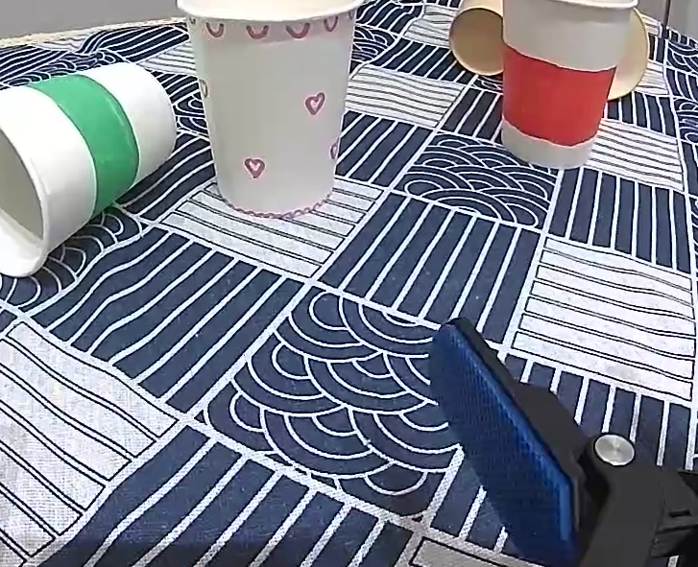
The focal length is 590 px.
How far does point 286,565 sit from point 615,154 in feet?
0.914

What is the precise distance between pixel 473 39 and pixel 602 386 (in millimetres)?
279

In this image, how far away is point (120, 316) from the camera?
0.645 feet

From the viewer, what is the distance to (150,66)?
382mm

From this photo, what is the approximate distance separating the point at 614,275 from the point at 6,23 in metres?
1.076

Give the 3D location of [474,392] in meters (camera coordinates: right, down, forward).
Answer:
(0.023, 0.020, 0.106)

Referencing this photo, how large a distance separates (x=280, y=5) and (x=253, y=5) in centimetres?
1.2

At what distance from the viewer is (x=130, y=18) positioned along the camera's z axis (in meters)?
0.942

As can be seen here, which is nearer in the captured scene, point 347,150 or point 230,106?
point 230,106

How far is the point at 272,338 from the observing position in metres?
0.198

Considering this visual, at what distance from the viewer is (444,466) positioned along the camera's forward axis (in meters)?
0.164

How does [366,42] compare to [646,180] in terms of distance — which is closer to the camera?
[646,180]

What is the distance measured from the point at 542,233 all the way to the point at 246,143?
0.441 feet

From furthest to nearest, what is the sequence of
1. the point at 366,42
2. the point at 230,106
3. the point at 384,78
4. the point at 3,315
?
the point at 366,42
the point at 384,78
the point at 230,106
the point at 3,315

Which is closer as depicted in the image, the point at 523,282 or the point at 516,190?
the point at 523,282

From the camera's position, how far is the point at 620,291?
0.739ft

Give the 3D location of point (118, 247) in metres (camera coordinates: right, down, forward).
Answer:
(-0.091, -0.013, 0.223)

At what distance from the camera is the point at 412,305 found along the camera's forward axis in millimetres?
215

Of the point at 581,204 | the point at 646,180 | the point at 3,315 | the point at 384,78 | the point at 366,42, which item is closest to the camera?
the point at 3,315

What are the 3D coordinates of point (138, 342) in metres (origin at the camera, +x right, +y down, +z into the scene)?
(-0.069, 0.021, 0.189)

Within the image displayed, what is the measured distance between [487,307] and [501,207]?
6.9 cm

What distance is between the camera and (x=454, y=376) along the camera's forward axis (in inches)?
4.51

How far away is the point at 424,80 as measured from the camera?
0.381 meters
